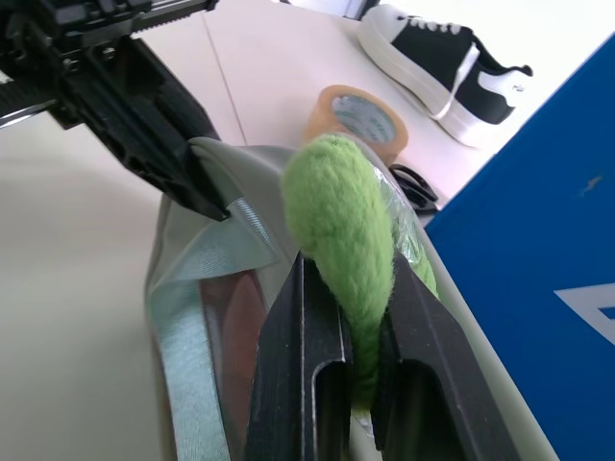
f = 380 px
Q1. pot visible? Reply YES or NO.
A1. NO

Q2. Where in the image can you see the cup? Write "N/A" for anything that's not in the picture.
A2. N/A

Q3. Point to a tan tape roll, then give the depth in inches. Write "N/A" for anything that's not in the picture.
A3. x=357, y=121, 15.5in

